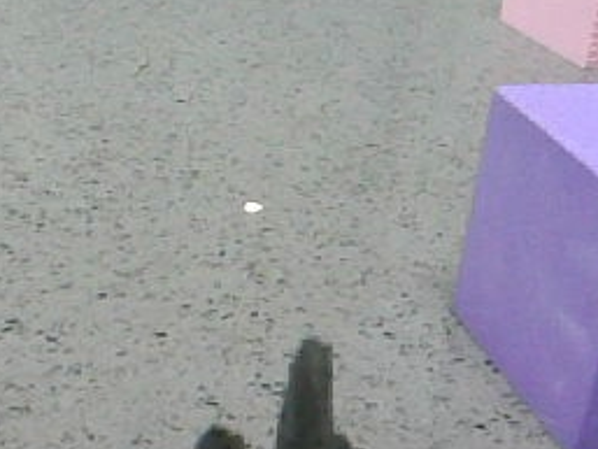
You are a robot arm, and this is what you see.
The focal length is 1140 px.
Operator: What's the depth to point <77, 312> (cm)?
Robot: Approximately 26.7 centimetres.
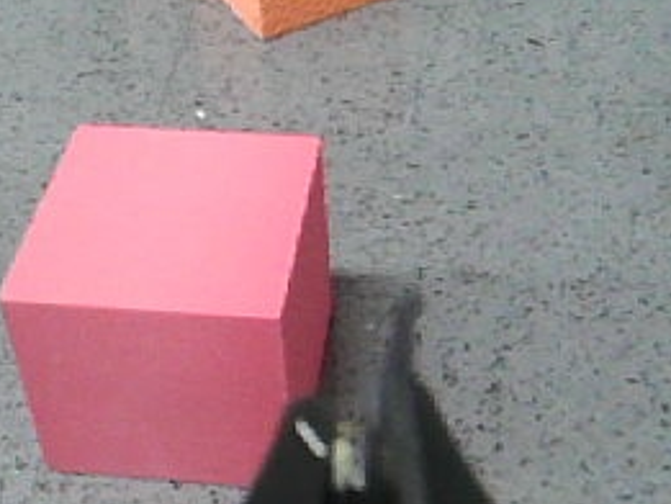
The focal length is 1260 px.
Operator: What's the depth to point <536, 474> (cm)?
Robot: Approximately 30.6 centimetres.
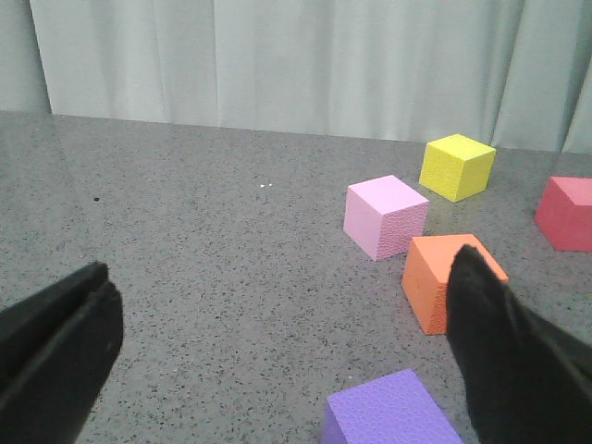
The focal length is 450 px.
Operator: What's the depth to point <373, 211> (cm)?
Robot: Approximately 45.2 centimetres.
